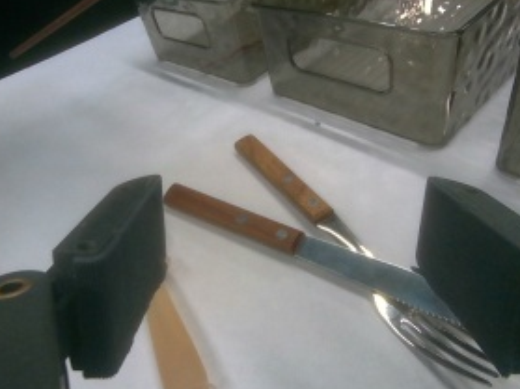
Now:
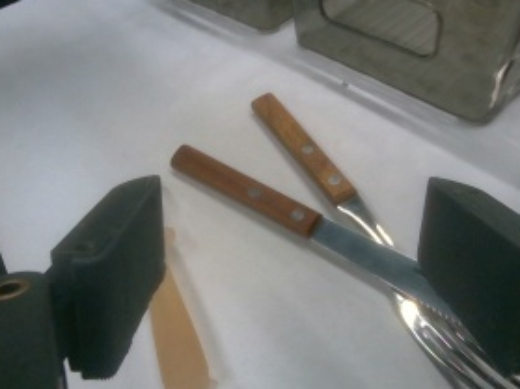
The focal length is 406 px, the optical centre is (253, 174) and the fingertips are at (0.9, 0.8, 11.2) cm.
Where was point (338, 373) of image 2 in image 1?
[328, 371]
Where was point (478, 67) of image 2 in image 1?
[428, 98]
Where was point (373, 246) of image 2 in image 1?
[352, 256]
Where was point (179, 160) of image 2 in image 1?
[171, 198]
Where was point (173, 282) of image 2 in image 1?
[171, 303]
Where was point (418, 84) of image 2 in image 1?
[381, 118]
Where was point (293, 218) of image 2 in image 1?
[278, 237]
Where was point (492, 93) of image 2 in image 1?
[445, 120]
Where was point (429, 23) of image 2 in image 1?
[383, 65]
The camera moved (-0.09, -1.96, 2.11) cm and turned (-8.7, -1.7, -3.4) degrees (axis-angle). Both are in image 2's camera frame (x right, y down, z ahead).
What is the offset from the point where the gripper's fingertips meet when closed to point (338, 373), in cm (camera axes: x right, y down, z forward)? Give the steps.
Same point in image 1: (328, 371)
Lens distortion: small
Without the rotation = (328, 371) rotated by (8.7, 1.7, 3.4) degrees = (326, 305)
Shift in y = 305 - 373 = -68 px
Pixels from centre = 305 - 174 = 131 px
Depth = (focal length * move down - pixels from centre * move ahead) / shift = (406 * (-1.96) - 131 * 2.11) / (-68) = (-795.76 - 276.41) / (-68) = -1072.17 / (-68) = 15.8 cm
Right of the camera = (x - centre x) * depth / focal length = (338 - 253) * 15.8 / 406 = 3.3 cm
Down from the camera = (y - centre y) * depth / focal length = (373 - 174) * 15.8 / 406 = 7.7 cm
Offset = (right, down, depth) - fingertips = (3.3, 7.7, 15.8) - (0.9, 0.8, 11.2) = (2.4, 6.9, 4.6) cm
Between the fingers? no
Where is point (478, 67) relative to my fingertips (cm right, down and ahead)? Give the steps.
Same point in image 1: (428, 98)
Lens distortion: small
Without the rotation = (428, 98) rotated by (8.7, 1.7, 3.4) degrees = (456, 42)
Shift in y = 42 - 67 = -25 px
Pixels from centre = 42 - 174 = -132 px
Depth = (focal length * move down - pixels from centre * move ahead) / shift = (406 * (-1.96) - (-132) * 2.11) / (-25) = (-795.76 - (-278.52)) / (-25) = -517.24 / (-25) = 20.7 cm
Right of the camera = (x - centre x) * depth / focal length = (478 - 253) * 20.7 / 406 = 11.5 cm
Down from the camera = (y - centre y) * depth / focal length = (67 - 174) * 20.7 / 406 = -5.5 cm
Offset = (right, down, depth) - fingertips = (11.5, -5.5, 20.7) - (0.9, 0.8, 11.2) = (10.6, -6.3, 9.5) cm
Between the fingers? no
